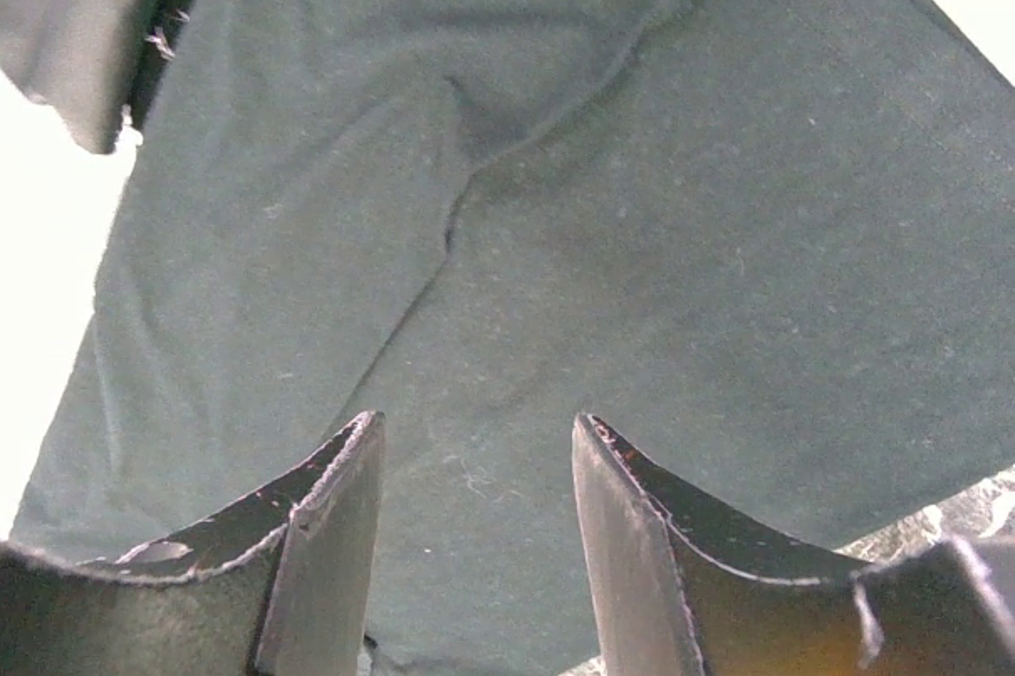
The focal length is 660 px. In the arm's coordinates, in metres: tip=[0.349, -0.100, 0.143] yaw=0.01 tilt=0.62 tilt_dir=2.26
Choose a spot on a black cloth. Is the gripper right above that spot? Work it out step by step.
Black cloth: at (401, 207)
Spot straight below the gripper: (614, 270)
Error right in the picture ≈ -0.095 m
Error up in the picture ≈ 0.019 m
Picture right, in the arm's axes = (cos(yaw), sin(yaw)) = (cos(0.01), sin(0.01)) = (1.000, 0.010)
Picture up, in the arm's axes = (-sin(yaw), cos(yaw)) = (-0.010, 1.000)
Move = error right × picture right + error up × picture up = -0.095 × (1.000, 0.010) + 0.019 × (-0.010, 1.000) = (-0.095, 0.018) m
Target = tip + move = (0.349, -0.100) + (-0.095, 0.018) = (0.254, -0.082) m
Length of the move = √((-0.095)² + 0.018²) = 0.097 m
Lined up (within 0.02 m)? 0.097 ≥ 0.02, so no
